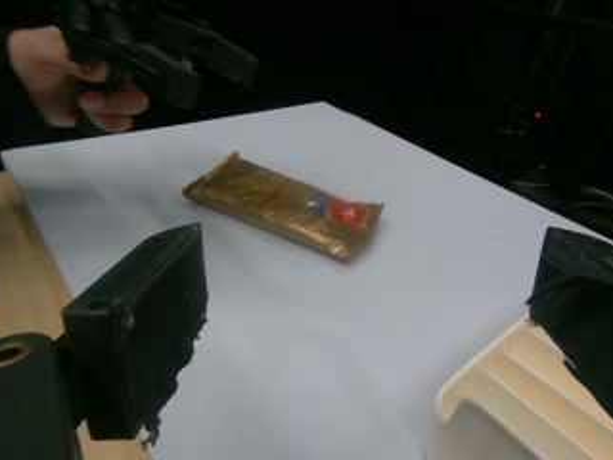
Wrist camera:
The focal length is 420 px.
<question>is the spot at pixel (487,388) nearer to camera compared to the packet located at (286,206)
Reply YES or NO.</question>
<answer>YES</answer>
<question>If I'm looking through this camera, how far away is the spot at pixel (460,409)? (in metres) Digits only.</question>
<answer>0.19</answer>
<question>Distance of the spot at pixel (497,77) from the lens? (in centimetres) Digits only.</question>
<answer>148</answer>
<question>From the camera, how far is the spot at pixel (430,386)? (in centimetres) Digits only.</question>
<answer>28</answer>
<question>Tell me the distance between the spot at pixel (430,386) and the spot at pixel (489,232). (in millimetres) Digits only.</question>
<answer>232</answer>
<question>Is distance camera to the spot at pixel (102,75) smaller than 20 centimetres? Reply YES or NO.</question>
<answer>NO</answer>
